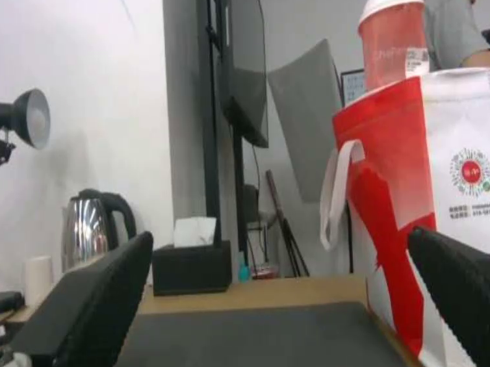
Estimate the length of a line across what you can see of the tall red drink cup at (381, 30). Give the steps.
Actual size ≈ 8.5 cm
Edges: (358, 33), (423, 27)
Size in the image = √((423 − 358)² + (33 − 27)²) = 65 px
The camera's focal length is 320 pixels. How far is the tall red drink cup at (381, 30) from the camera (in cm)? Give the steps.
Depth = focal length × actual size / size in the image = 320 × 8.5 / 65 = 41.8 cm
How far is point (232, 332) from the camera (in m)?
0.585
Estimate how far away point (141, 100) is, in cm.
97.1
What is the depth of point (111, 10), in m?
0.975
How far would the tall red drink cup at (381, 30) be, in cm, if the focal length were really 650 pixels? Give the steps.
Depth = focal length × actual size / size in the image = 650 × 8.5 / 65 = 85.0 cm
